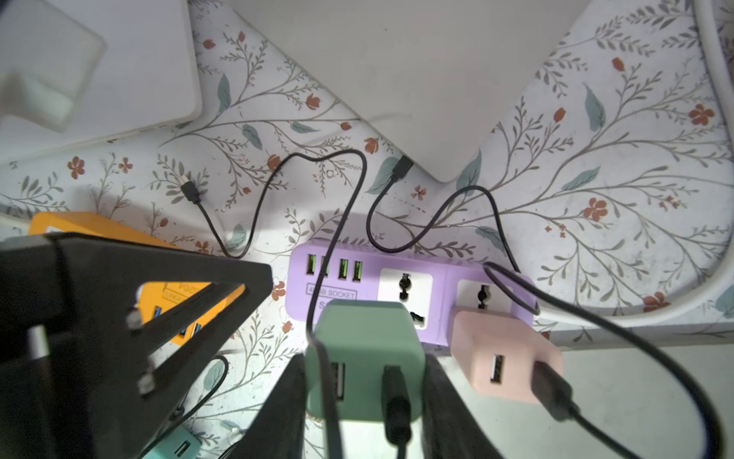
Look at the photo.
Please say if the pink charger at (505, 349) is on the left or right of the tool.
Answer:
Right.
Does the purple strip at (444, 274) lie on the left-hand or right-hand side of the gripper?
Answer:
Right.
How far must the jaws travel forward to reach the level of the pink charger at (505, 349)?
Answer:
20 mm.
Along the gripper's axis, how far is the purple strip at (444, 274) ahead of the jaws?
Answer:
73 mm.
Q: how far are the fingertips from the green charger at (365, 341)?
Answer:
17 mm.
